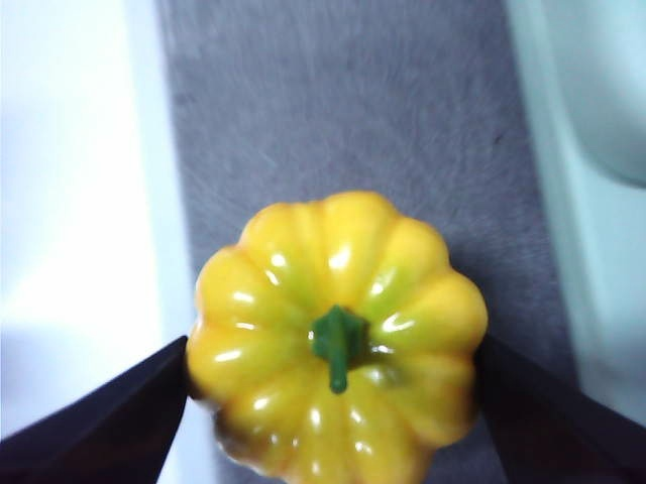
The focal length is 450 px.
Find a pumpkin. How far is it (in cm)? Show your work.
Pixel: (338, 292)
Edge pixels: (190, 337), (482, 337)
Size in the image = 482 - 190 = 292 px
Physical size ≈ 7.1 cm
Distance = focal length * physical size / size in the image = 450 * 7.1 / 292 = 10.9 cm
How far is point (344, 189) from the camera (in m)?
0.204
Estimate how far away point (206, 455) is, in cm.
19.6
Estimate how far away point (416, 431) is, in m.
0.105
